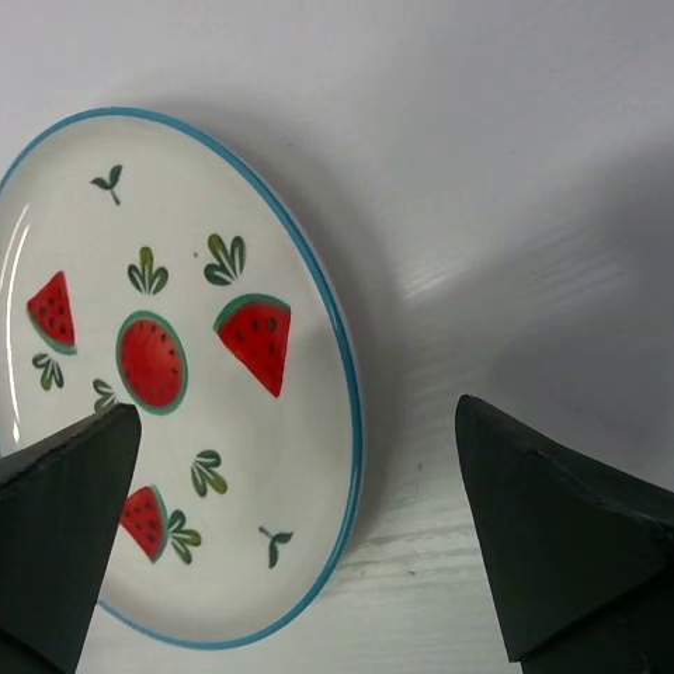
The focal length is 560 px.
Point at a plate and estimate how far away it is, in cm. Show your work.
Position in the image: (146, 277)
Edges: (23, 153), (318, 590)
Size in the image = sqrt((318 - 23)^2 + (590 - 153)^2) = 527 px
Actual size: about 20.8 cm
Distance = focal length * actual size / size in the image = 560 * 20.8 / 527 = 22.1 cm
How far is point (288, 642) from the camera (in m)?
0.212
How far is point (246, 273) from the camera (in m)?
0.192
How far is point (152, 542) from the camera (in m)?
0.242
